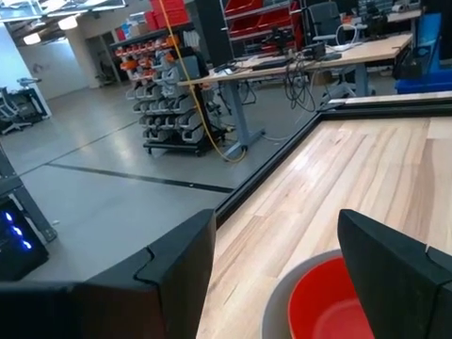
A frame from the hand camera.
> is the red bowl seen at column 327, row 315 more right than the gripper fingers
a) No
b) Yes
b
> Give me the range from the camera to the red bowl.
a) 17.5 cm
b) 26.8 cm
b
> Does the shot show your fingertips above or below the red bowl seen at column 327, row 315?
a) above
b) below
a
